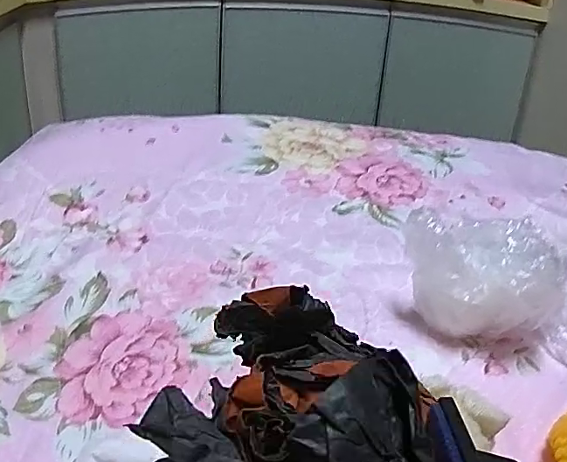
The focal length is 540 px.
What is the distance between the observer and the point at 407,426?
0.330 feet

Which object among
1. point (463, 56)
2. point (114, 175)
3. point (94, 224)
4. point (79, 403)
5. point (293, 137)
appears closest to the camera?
point (79, 403)

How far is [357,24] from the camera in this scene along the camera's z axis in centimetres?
110.5

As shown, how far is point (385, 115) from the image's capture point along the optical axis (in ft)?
4.039

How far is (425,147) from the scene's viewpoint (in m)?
0.509

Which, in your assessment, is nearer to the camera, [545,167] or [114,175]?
[114,175]

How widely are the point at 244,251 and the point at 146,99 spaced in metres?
0.892

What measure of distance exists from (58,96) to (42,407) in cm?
103.2

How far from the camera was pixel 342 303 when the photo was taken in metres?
0.324

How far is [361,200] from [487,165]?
6.14 inches

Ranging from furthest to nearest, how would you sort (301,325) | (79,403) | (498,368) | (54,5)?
1. (54,5)
2. (498,368)
3. (79,403)
4. (301,325)

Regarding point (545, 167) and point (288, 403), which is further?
point (545, 167)

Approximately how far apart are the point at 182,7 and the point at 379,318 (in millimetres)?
939

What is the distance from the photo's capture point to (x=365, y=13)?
1093mm

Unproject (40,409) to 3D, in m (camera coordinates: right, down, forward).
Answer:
(-0.125, 0.087, 0.244)

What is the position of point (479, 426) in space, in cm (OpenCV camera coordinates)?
(8.3, 8.3, 20.9)

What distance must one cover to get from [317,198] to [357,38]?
81.7 cm

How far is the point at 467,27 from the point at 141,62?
72.6cm

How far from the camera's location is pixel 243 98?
117.5cm

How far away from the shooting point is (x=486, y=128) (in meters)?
1.271

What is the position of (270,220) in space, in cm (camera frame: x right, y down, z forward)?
(-1.0, -0.8, 39.3)

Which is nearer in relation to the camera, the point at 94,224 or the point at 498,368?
the point at 498,368

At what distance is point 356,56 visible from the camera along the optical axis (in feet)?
3.753
